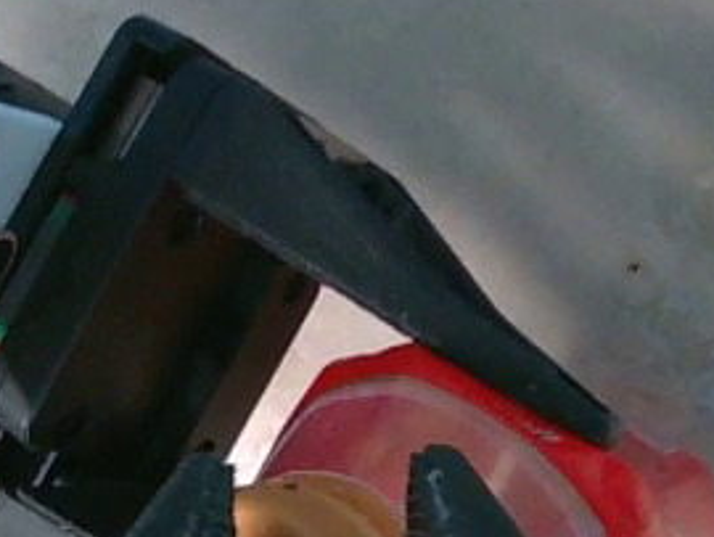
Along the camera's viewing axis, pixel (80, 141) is 176 mm out.
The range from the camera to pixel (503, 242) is 330 mm.
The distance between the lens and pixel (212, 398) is 211 mm.
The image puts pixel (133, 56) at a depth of 178 mm.
